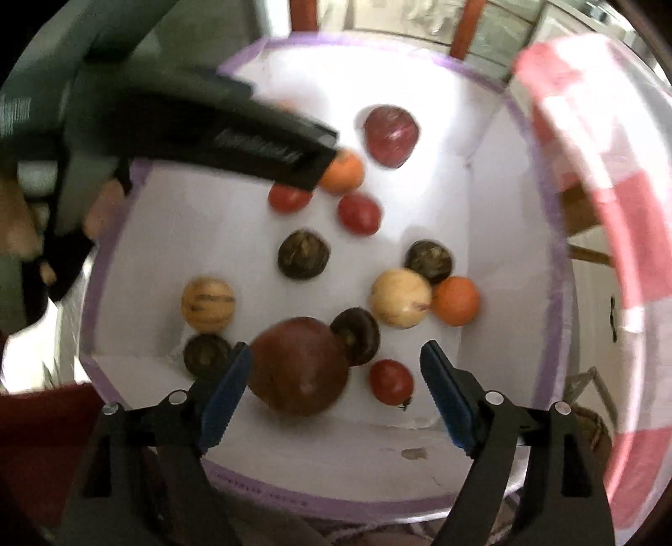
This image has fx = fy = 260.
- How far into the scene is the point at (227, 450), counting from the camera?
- Depth: 0.100 metres.
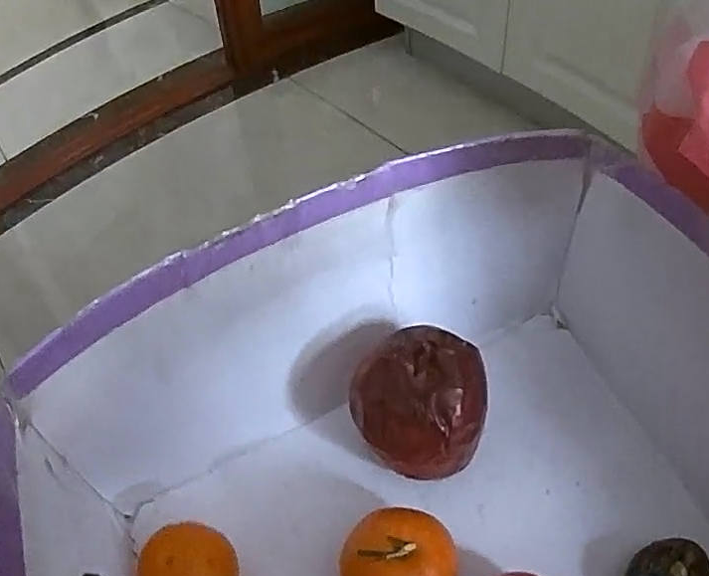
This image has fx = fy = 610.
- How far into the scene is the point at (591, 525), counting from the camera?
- Depth: 0.231 metres.
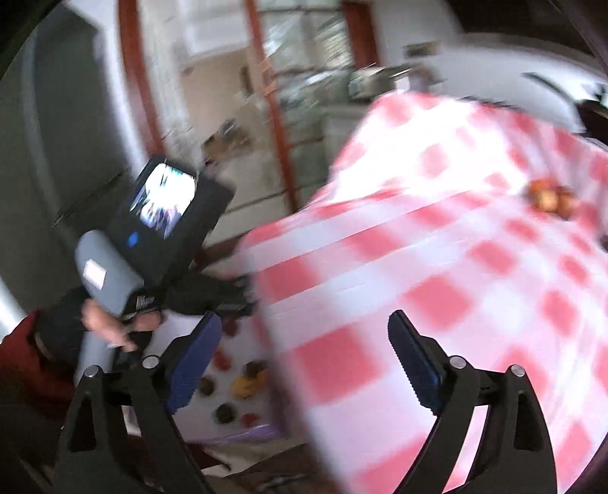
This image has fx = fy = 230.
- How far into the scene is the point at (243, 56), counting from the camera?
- Depth: 1.905 metres.
